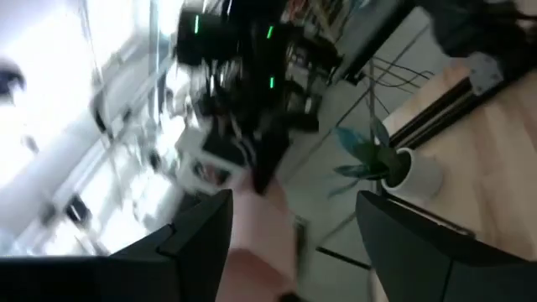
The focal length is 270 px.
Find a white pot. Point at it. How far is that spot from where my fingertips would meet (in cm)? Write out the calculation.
Where the fingertips would meet: at (295, 201), depth ~ 11.0 cm
White pot: at (418, 188), depth ~ 53.6 cm
Forward = object depth - fingertip depth = 53.6 - 11.0 = 42.6 cm
Right of the fingertips ~ 28.2 cm
Down from the fingertips ~ 4.9 cm
Distance = sqrt(forward**2 + right**2 + down**2) = sqrt(42.6**2 + 28.2**2 + 4.9**2) = 51.3 cm
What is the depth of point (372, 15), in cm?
89.9
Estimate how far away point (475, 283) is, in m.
0.052
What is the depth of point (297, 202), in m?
3.538
